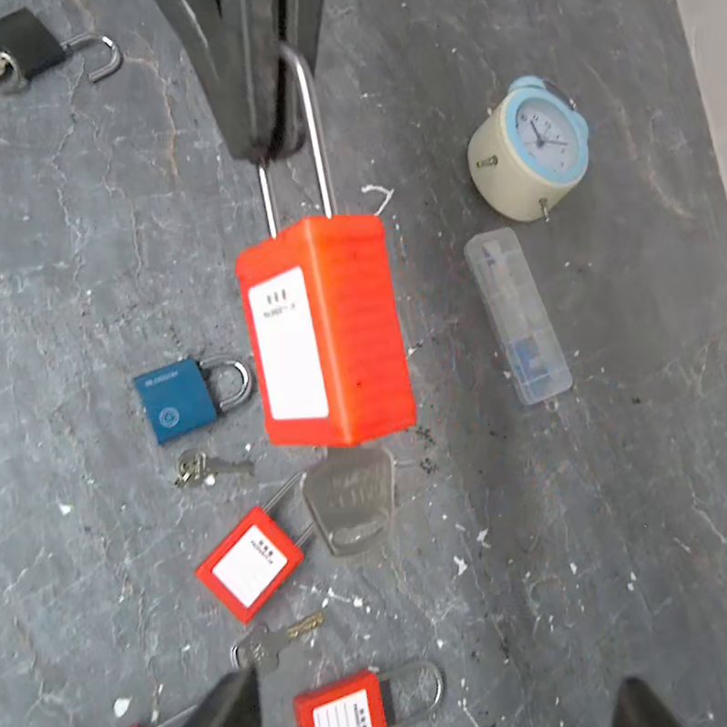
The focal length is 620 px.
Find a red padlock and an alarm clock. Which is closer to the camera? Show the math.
Red padlock: at (319, 282), depth: about 12.8 cm
Alarm clock: at (531, 138), depth: about 47.1 cm
Comparison: 12.8 < 47.1
Closer to the camera: red padlock
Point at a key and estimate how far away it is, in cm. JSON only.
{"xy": [258, 651], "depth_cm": 34.3}
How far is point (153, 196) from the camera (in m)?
0.39
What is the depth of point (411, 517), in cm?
40.1
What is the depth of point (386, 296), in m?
0.14
